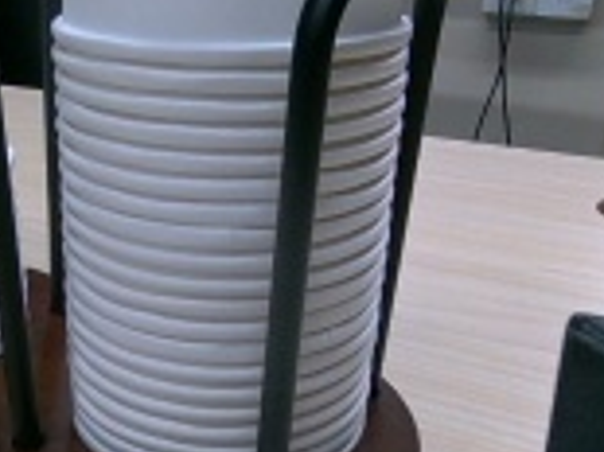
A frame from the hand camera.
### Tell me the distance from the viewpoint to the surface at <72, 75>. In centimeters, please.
16.6 centimeters

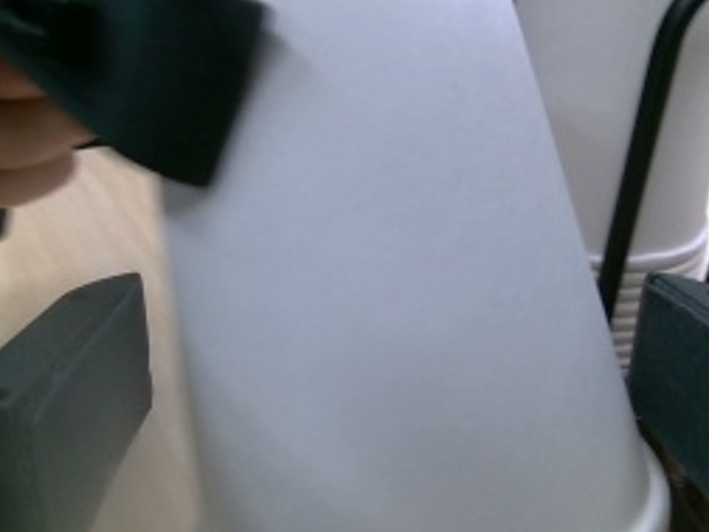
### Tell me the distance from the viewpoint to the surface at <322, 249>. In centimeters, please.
7.9 centimeters

